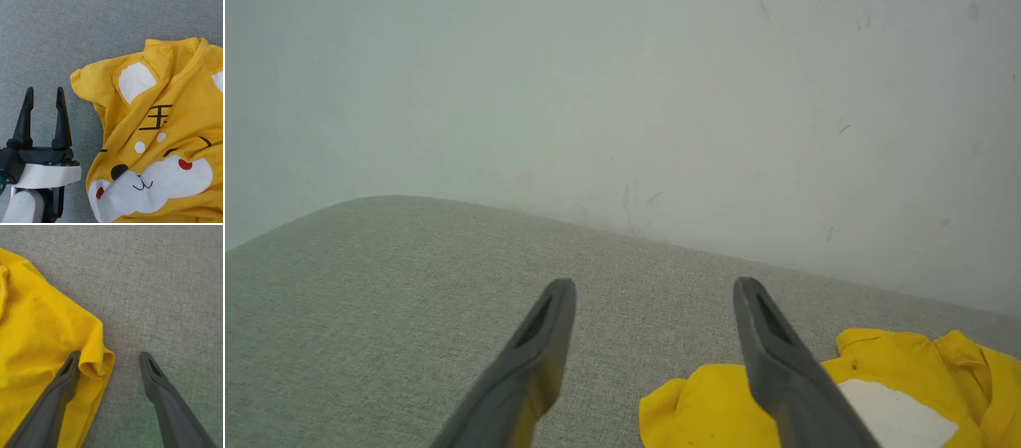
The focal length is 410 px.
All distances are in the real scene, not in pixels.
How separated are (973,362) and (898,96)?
0.298 m

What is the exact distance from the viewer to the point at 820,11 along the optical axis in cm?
39.2

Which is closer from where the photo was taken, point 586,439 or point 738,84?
point 586,439

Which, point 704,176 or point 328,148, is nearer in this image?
point 704,176

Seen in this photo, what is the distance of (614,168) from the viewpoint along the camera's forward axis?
0.530 metres

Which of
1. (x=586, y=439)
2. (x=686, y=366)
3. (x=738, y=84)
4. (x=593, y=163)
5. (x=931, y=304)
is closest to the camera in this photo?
(x=586, y=439)

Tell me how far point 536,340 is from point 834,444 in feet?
0.185

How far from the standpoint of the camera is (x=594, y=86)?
0.489 meters

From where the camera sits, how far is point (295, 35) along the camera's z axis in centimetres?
56.3

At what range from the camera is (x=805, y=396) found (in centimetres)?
6.7

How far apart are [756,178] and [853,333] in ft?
0.855

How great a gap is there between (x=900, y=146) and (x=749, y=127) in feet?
0.552

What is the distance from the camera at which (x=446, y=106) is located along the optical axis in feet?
1.813

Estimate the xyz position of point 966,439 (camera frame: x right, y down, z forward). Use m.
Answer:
(0.158, 0.100, 0.167)

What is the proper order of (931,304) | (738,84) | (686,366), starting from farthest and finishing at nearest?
(738,84)
(931,304)
(686,366)

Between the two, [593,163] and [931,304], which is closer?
[931,304]

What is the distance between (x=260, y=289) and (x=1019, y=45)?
2.227ft

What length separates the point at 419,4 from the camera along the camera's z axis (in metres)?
0.500

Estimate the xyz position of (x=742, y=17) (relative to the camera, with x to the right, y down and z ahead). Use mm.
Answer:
(122, -214, 414)

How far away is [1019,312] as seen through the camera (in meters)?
0.466

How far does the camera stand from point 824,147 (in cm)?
44.7

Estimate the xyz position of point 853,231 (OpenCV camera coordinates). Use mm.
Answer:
(285, 8, 480)

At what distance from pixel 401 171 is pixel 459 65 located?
0.193m
